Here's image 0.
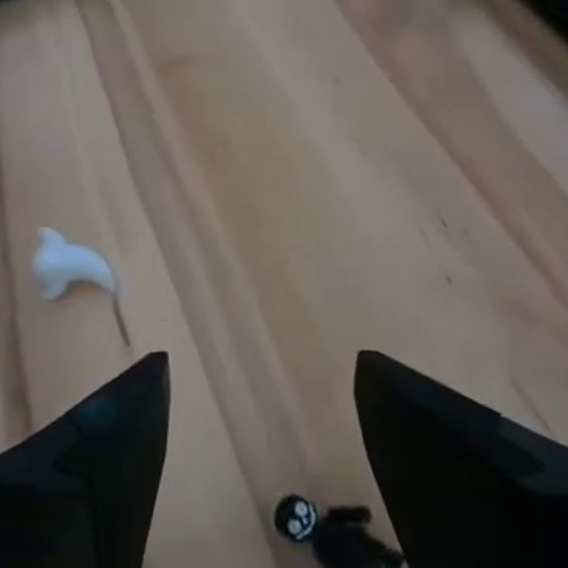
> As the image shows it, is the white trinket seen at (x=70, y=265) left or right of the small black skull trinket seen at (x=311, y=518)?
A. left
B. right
A.
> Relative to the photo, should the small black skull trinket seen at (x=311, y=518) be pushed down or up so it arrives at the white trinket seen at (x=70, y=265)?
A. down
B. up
B.
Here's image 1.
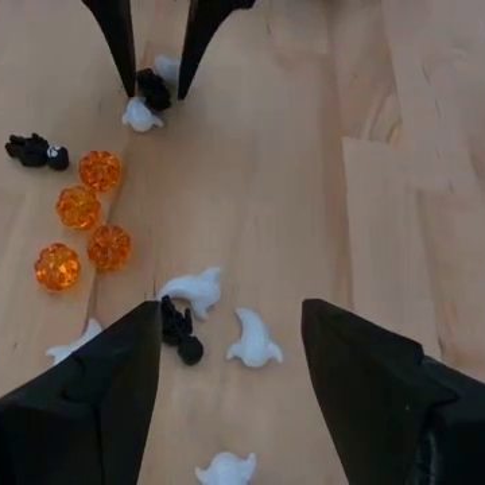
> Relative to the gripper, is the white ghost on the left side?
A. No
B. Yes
A.
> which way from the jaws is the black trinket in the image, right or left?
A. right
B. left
B.
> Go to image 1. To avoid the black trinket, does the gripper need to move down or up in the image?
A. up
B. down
A.
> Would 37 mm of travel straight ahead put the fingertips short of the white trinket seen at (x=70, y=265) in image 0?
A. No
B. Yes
B.
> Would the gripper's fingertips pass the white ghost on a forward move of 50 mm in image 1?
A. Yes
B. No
B.
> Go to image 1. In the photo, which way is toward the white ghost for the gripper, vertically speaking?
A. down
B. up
A.
